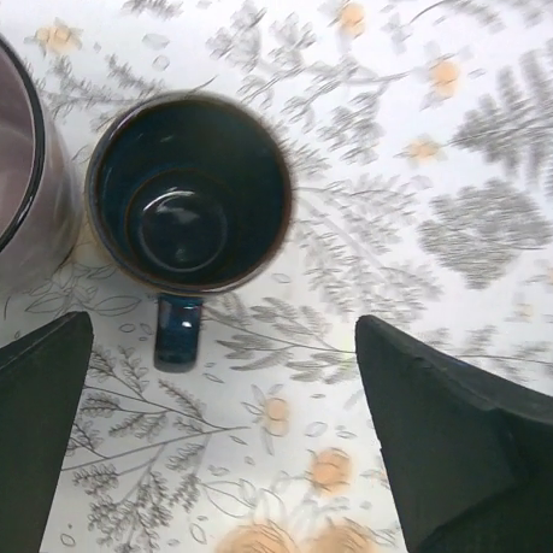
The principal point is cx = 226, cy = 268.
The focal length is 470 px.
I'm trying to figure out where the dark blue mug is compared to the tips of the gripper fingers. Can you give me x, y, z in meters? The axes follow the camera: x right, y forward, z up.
(-0.015, 0.060, 0.053)
